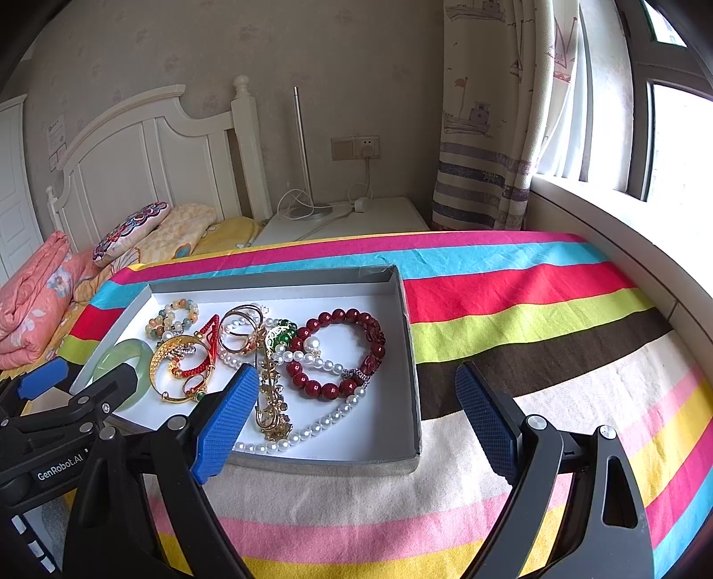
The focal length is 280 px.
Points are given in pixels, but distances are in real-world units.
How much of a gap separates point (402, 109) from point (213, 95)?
2.381 ft

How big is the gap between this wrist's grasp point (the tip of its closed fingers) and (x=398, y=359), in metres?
0.067

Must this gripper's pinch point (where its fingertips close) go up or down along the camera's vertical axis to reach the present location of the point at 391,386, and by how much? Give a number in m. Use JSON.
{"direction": "down", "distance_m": 0.024}

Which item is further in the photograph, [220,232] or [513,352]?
[220,232]

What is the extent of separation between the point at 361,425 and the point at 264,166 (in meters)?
1.019

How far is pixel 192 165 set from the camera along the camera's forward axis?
33.47 inches

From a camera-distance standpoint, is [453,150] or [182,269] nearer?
[182,269]

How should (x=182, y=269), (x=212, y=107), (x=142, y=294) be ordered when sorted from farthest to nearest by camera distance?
(x=212, y=107)
(x=182, y=269)
(x=142, y=294)

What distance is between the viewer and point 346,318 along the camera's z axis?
8.90 inches

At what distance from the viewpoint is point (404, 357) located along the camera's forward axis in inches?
6.86

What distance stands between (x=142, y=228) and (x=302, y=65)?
797 millimetres

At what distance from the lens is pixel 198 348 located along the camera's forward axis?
0.210 metres

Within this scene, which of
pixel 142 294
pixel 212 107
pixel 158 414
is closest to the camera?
pixel 158 414

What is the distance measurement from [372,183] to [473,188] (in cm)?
43.8

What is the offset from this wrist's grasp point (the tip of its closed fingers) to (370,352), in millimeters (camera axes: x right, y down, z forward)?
(8, 4, 60)

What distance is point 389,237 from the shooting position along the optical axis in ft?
1.197

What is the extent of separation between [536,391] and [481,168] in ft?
2.131

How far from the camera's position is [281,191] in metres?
0.978

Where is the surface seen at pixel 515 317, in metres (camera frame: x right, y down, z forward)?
(0.141, 0.020, 0.217)

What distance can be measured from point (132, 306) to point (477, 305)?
0.365 m

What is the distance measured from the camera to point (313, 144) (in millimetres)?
887

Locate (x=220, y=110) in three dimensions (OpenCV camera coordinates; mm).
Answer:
(-525, -700, 773)

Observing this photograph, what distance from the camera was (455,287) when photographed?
0.264 metres

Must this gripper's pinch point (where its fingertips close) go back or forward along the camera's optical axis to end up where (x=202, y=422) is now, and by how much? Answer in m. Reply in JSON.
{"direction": "back", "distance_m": 0.060}

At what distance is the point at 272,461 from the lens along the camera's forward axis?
0.116 metres

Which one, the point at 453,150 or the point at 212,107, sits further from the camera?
the point at 212,107

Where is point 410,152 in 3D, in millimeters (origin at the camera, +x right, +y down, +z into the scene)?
(194, -528, 916)
